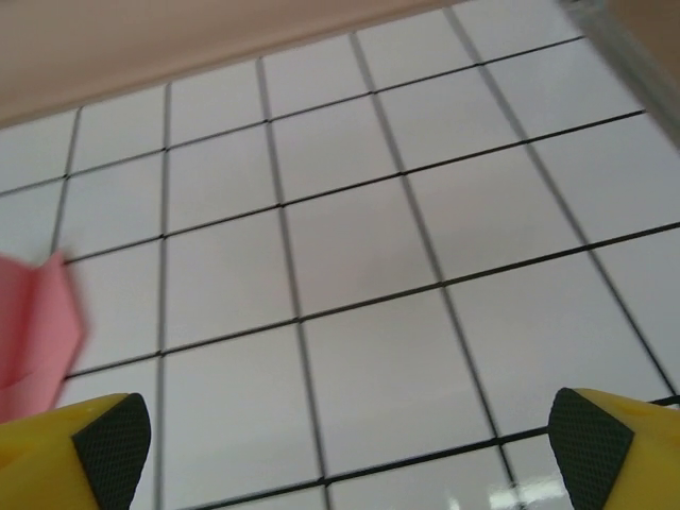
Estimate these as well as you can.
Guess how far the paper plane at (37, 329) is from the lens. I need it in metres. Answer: Around 0.315 m
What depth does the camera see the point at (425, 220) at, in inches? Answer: Around 12.2 in
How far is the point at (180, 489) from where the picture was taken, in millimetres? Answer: Around 247 mm
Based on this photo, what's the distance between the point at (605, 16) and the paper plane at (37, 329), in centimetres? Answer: Around 55.9 cm
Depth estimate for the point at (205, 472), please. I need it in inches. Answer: Around 9.8 in
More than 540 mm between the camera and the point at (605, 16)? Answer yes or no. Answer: No
